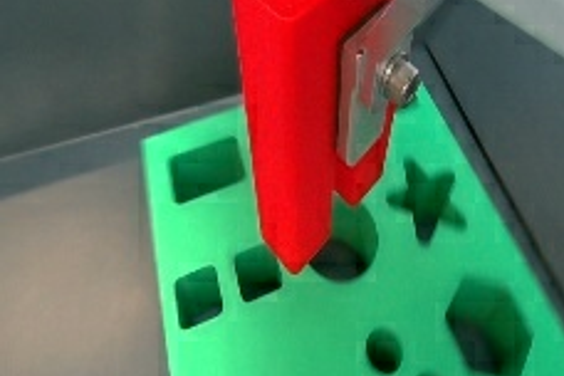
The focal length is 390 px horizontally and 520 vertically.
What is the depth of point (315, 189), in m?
0.155
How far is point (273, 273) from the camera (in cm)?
27.8
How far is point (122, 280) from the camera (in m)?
0.295
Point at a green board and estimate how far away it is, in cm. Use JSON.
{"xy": [421, 342], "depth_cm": 23.0}
